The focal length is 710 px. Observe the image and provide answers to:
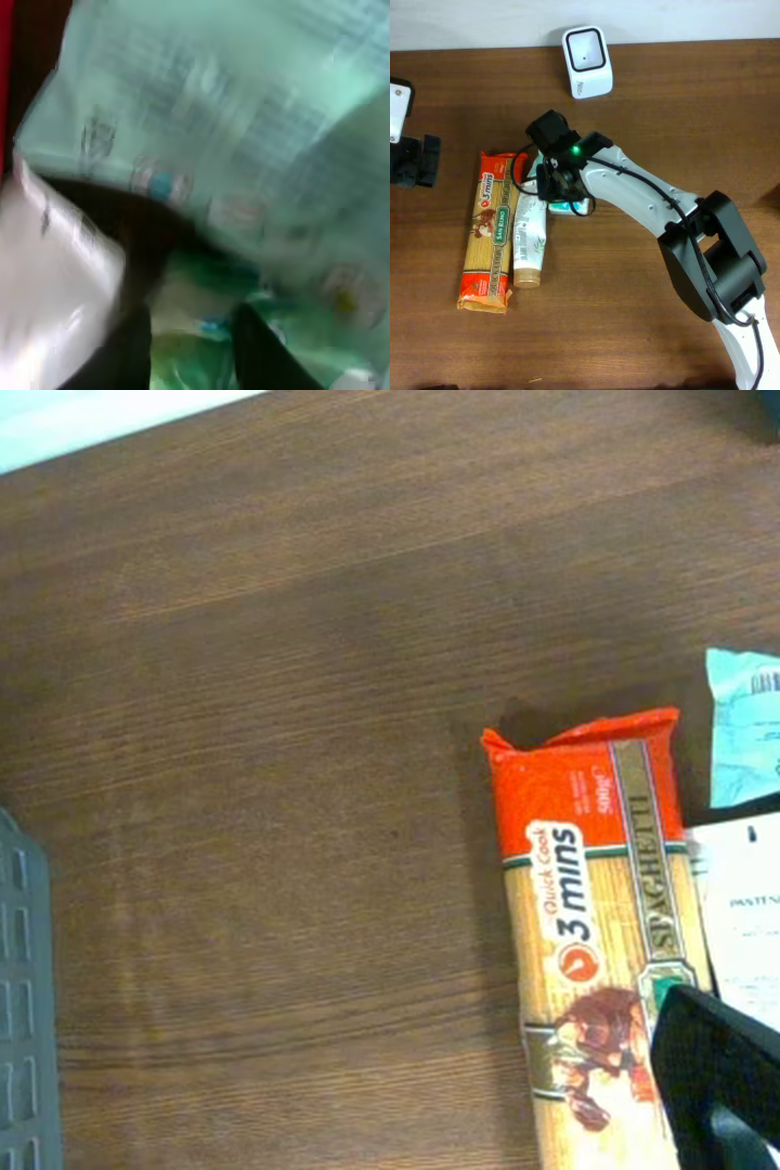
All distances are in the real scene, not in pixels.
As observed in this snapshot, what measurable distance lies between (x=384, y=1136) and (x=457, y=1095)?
0.04 m

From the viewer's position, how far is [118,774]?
0.41 meters

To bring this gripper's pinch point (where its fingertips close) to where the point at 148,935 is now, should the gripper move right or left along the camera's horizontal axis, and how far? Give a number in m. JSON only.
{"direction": "left", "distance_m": 0.124}

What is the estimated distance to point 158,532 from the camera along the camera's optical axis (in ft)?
1.47

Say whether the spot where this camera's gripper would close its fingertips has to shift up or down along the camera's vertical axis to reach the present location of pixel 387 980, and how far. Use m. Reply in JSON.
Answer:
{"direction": "down", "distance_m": 0.069}

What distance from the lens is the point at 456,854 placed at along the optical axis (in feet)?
1.24

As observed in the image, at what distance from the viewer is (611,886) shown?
1.086 ft

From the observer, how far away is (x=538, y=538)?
16.55 inches

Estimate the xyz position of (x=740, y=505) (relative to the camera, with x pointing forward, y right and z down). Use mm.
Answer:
(413, 193, -153)

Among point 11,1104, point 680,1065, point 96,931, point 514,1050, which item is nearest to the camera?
point 680,1065

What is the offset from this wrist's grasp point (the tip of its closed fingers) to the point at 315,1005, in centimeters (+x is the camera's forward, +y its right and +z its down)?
(27.0, -2.8, 8.4)

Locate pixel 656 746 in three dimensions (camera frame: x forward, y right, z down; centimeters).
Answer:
(35.1, 12.5, -1.6)

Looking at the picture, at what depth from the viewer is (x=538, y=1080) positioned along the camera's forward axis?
32.5cm

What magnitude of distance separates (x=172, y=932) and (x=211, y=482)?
11.50 inches

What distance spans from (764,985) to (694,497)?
0.27 metres

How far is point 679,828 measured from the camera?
34.3 centimetres

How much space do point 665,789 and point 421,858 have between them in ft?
0.40

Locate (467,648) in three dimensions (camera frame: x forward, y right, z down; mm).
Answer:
(407, 42, -74)

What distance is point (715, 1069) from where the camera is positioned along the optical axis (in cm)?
8.6

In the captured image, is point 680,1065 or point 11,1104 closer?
point 680,1065

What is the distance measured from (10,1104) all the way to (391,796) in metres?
0.24

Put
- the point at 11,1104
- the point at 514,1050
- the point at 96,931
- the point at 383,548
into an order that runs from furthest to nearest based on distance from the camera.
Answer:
the point at 383,548 → the point at 96,931 → the point at 514,1050 → the point at 11,1104

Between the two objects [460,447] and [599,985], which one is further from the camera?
[460,447]

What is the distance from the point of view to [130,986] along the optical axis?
0.38m

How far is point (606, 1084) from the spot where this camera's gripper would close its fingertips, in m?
0.26

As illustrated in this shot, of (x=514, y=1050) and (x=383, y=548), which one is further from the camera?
(x=383, y=548)

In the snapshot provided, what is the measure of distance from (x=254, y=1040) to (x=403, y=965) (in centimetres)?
8.8
